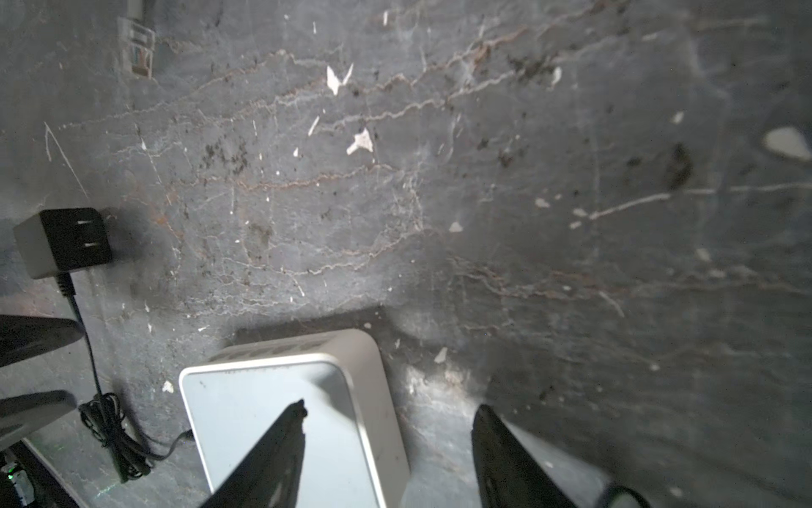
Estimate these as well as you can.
The vertical direction in the picture that takes the lid to the black two-pronged power adapter is up.
Horizontal move in the image needed to bring the black two-pronged power adapter to the lid: right.
